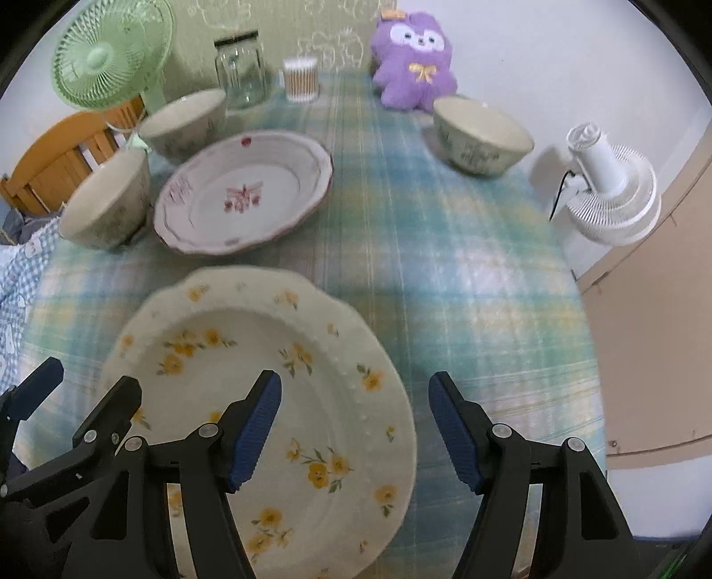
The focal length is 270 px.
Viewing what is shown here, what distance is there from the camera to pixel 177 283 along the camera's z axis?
0.658 ft

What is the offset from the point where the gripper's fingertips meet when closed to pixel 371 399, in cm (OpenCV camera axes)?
(0.8, 1.0, 0.2)

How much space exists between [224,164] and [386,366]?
267mm

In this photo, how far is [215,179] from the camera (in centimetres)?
24.5

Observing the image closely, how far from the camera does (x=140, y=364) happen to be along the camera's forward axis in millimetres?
134

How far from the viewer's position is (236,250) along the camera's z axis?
17.8cm

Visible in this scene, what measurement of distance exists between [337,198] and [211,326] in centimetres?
16.4

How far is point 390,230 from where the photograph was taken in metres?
0.23

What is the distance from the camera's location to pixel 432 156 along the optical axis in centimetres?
28.8

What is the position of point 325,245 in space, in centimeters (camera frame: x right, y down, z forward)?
(-2.3, -4.9, 22.1)

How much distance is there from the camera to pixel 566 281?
0.729 ft

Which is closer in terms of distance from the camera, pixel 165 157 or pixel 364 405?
pixel 364 405

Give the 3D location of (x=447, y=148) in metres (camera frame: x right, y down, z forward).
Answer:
(0.101, -0.170, 0.250)

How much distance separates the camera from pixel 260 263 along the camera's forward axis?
212 mm

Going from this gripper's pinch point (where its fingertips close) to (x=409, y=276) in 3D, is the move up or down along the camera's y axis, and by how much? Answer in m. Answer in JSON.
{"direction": "up", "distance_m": 0.059}

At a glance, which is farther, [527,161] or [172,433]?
[527,161]

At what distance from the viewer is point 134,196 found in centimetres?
17.3

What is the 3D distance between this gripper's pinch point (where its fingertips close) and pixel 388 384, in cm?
1.7

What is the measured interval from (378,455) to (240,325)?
4.25 inches

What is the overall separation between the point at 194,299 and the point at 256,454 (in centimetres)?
11.3

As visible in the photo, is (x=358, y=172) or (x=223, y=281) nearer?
(x=223, y=281)

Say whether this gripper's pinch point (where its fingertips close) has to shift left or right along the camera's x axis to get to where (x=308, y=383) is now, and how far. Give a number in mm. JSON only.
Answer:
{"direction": "left", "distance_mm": 28}

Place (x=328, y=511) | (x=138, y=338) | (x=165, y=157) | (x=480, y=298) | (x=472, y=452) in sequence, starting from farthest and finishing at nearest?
(x=165, y=157)
(x=480, y=298)
(x=138, y=338)
(x=328, y=511)
(x=472, y=452)

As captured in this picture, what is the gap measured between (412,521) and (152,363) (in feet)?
0.65

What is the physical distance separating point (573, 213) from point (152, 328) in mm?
741

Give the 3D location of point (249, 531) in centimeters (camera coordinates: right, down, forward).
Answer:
(-6.2, 13.5, 11.4)

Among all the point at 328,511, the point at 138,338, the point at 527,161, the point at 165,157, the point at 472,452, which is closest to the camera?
the point at 472,452
